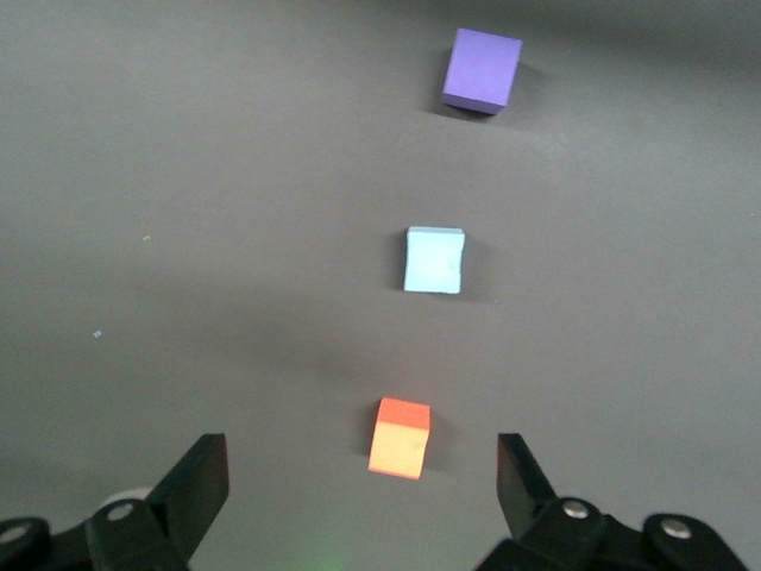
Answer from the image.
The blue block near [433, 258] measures 6.0 cm across.
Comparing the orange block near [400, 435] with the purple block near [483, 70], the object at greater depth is the orange block.
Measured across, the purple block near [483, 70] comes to 6.2 cm.
